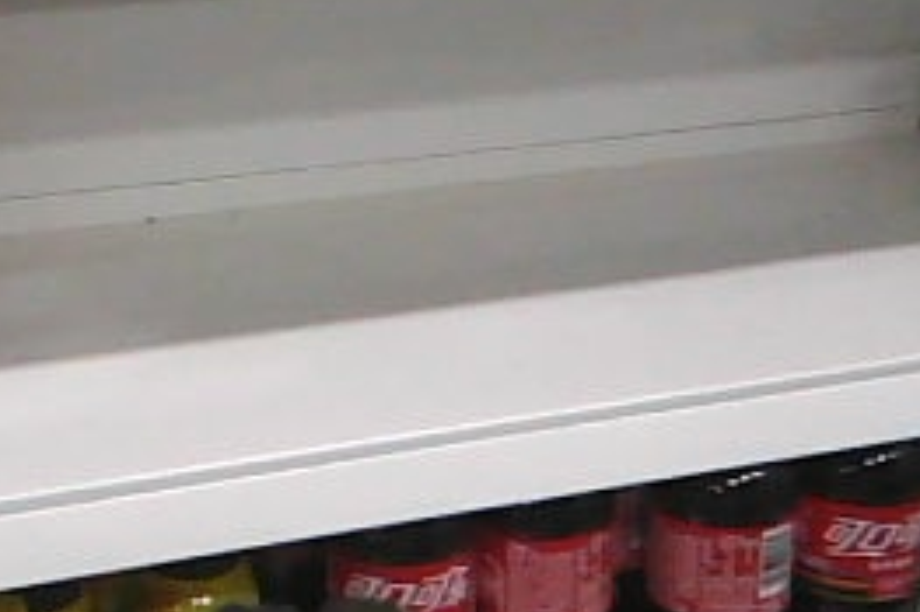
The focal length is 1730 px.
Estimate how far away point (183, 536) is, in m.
0.68
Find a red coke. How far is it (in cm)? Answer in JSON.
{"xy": [862, 512], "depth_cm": 93.0}
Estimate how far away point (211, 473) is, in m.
0.69
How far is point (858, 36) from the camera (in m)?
1.10
